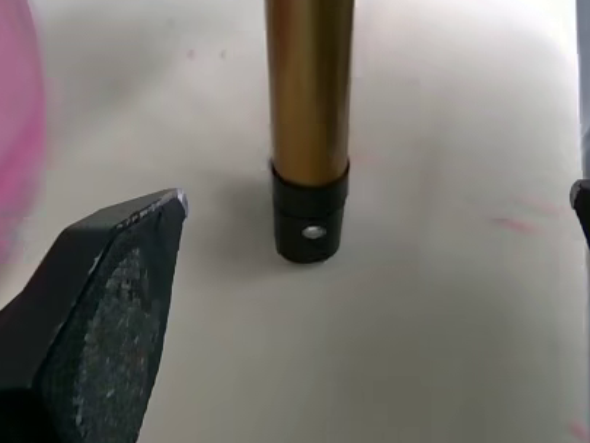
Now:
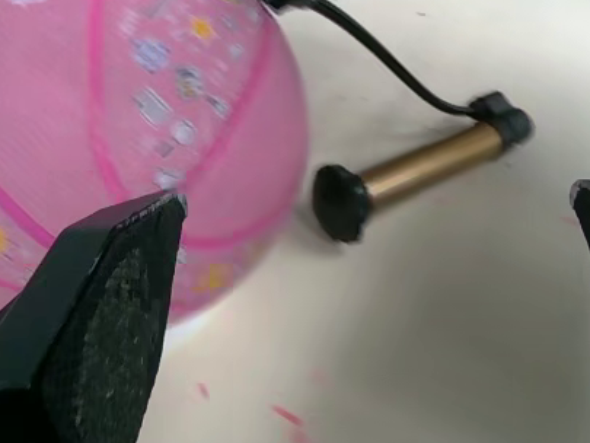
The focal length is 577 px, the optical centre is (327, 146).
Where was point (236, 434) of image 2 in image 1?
out of view
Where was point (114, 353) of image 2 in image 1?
on the gripper
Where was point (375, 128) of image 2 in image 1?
[238, 107]
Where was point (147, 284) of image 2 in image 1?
on the gripper
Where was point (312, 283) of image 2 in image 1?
hidden
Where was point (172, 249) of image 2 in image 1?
on the gripper
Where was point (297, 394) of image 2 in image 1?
out of view
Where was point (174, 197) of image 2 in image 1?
on the gripper
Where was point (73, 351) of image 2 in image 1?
on the gripper
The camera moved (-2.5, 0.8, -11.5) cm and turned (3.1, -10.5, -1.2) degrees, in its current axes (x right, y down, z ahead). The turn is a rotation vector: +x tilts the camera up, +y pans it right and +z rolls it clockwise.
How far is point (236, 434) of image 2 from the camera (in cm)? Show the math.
Match in image 1: out of view, so can't triangulate
Depth: about 23.5 cm
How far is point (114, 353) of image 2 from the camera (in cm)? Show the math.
Match in image 1: it moves with the camera, so can't triangulate
Depth: about 7.0 cm
